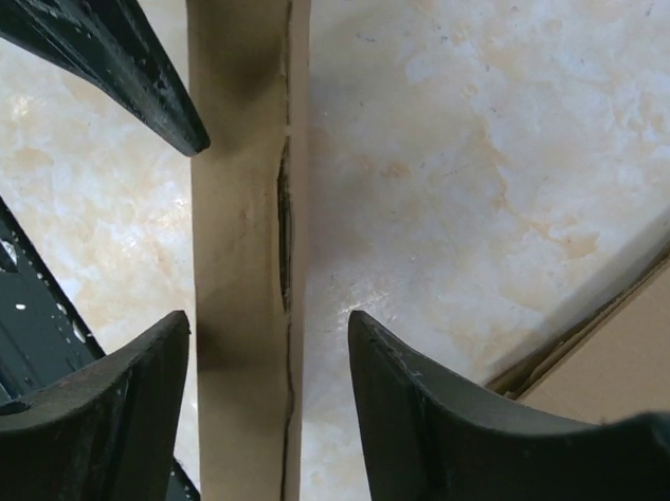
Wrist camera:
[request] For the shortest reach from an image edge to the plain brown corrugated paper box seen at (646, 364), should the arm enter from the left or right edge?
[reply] right
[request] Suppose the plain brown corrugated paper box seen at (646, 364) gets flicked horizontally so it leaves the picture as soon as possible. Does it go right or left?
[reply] right
